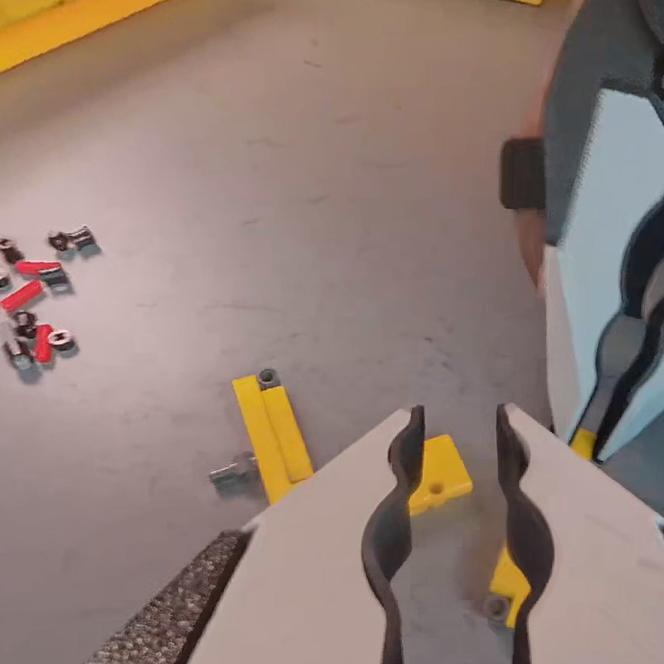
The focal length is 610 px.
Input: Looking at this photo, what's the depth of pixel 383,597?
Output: 3.1 inches
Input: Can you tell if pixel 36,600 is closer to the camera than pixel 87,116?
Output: Yes
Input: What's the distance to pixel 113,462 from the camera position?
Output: 8.8 inches
